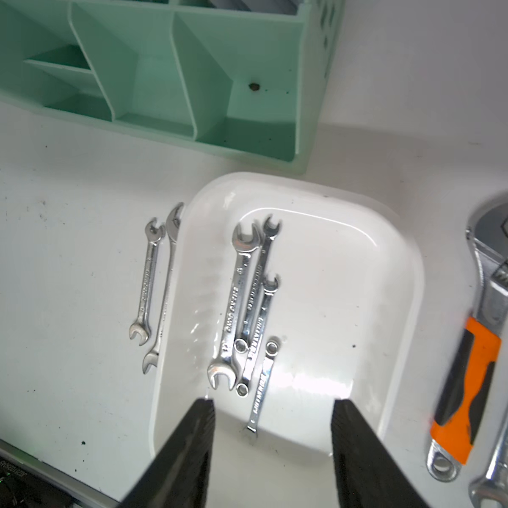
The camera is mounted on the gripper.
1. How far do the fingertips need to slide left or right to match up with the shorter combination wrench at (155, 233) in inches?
4.4 inches left
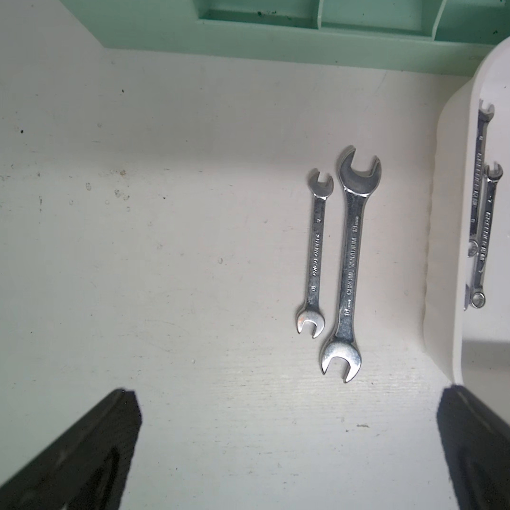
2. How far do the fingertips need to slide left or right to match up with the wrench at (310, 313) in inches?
0.6 inches right
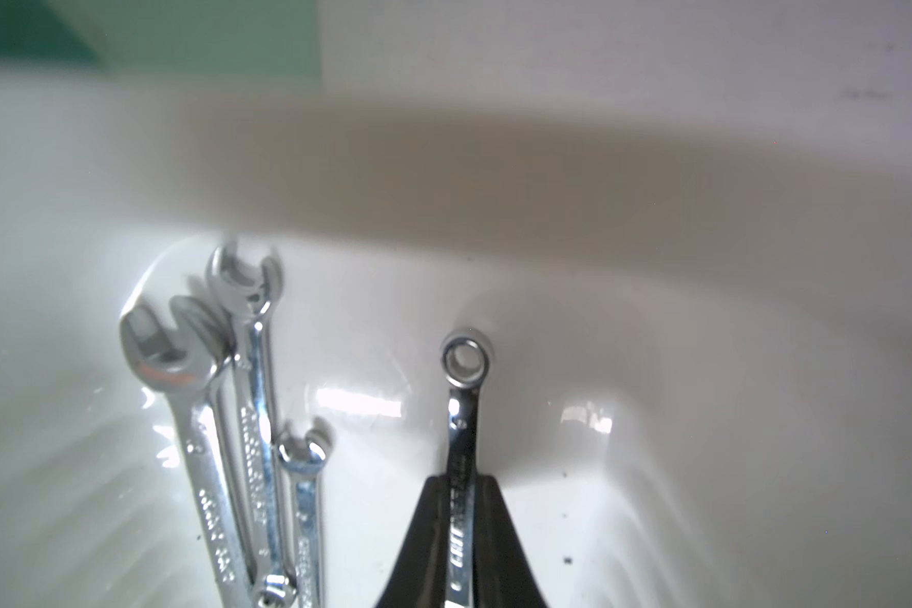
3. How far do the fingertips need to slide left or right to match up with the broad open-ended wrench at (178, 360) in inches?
2.8 inches left
